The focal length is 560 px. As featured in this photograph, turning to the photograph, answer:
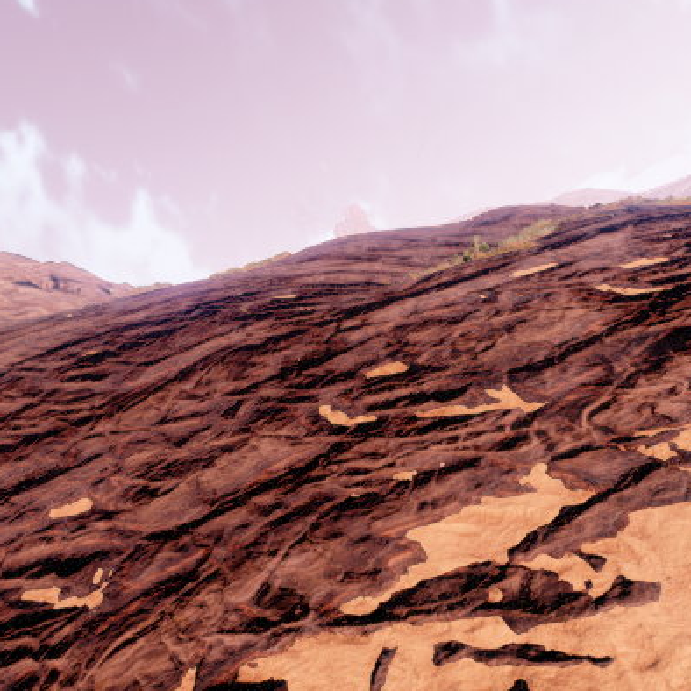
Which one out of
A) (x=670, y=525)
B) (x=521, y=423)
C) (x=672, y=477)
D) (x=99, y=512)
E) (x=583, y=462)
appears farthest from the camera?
(x=99, y=512)

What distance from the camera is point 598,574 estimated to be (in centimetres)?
222

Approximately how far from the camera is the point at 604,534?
2.41 metres

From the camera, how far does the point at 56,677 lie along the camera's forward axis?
8.60ft

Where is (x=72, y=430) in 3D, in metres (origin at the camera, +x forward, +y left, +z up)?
(5.87, 3.01, -0.95)

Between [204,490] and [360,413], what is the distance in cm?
140

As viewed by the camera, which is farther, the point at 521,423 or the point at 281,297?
the point at 281,297

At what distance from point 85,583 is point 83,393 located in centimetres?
383

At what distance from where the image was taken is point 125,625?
285 cm

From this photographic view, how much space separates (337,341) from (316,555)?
3.50m

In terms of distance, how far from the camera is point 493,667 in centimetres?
194

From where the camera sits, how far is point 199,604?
9.36 feet

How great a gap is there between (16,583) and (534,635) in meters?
3.41

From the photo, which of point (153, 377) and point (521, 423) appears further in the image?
point (153, 377)

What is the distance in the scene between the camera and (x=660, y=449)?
114 inches

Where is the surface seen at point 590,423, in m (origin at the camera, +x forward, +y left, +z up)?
(3.44, -1.42, -0.47)

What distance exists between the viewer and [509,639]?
2038mm

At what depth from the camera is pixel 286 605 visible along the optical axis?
2626 millimetres

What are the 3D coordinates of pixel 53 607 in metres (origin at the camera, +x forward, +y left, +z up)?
(3.20, 1.79, -1.61)

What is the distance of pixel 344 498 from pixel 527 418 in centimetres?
130

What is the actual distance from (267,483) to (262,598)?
125 cm

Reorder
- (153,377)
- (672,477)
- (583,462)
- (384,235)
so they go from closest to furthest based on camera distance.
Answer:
1. (672,477)
2. (583,462)
3. (153,377)
4. (384,235)

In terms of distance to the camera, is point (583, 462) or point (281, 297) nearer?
point (583, 462)
